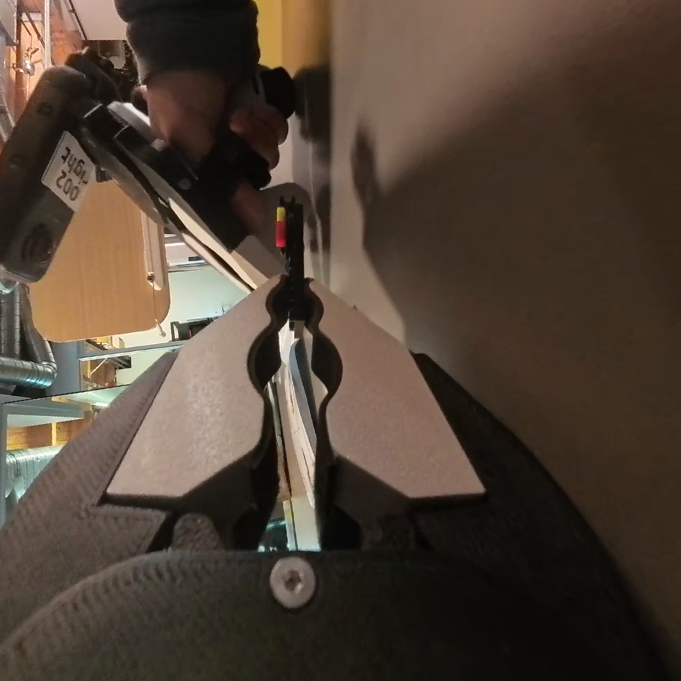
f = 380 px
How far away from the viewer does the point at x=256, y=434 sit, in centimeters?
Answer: 7.4 cm
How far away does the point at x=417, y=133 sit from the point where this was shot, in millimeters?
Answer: 100 mm
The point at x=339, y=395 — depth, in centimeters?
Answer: 8.5 cm
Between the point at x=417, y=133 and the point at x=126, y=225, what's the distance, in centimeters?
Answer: 60.0 cm
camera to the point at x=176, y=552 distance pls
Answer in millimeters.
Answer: 55 mm
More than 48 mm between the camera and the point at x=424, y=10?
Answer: Yes
